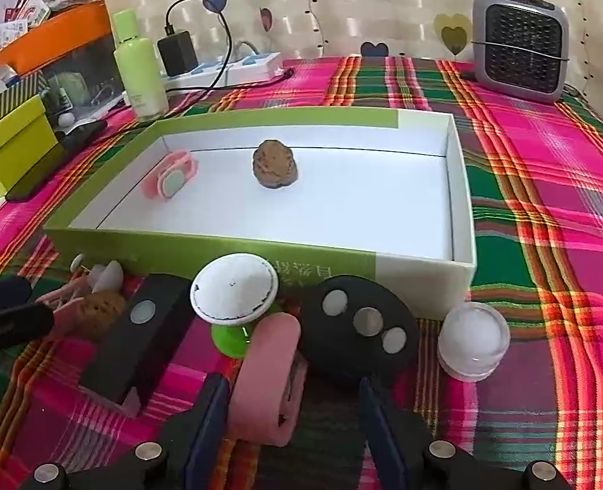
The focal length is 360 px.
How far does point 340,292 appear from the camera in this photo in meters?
0.132

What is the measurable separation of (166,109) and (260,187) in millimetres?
273

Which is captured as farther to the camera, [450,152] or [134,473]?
[450,152]

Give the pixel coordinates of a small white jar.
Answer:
(474, 340)

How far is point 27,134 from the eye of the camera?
15.56 inches

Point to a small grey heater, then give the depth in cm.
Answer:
[521, 45], 30.0 cm

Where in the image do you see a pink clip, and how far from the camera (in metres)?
(171, 180), 0.241 metres

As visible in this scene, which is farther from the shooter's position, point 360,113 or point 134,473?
point 360,113

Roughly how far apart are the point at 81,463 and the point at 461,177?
0.741ft

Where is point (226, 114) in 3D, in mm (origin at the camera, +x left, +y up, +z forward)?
(58, 105, 266)

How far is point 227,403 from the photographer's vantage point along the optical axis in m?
0.103

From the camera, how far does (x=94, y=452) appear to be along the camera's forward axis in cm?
11.3

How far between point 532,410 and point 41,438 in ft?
0.717

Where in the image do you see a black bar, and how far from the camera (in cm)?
(141, 345), 12.9 cm

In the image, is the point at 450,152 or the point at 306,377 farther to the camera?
the point at 450,152

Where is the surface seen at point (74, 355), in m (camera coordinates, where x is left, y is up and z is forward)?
(0.120, -0.055, 0.153)

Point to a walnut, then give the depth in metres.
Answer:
(274, 164), 0.218 metres

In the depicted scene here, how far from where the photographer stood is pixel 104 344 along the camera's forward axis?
132mm

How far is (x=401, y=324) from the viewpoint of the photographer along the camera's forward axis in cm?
12.6

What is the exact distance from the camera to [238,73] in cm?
44.3

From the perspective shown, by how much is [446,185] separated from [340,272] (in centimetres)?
11.9

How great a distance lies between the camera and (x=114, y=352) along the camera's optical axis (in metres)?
0.128

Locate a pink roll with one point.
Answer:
(268,385)
